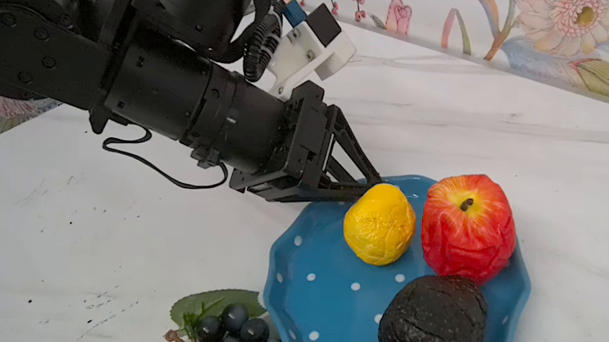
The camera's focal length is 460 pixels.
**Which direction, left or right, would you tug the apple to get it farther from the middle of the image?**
Right.

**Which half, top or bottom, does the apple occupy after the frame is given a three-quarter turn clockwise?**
Top.

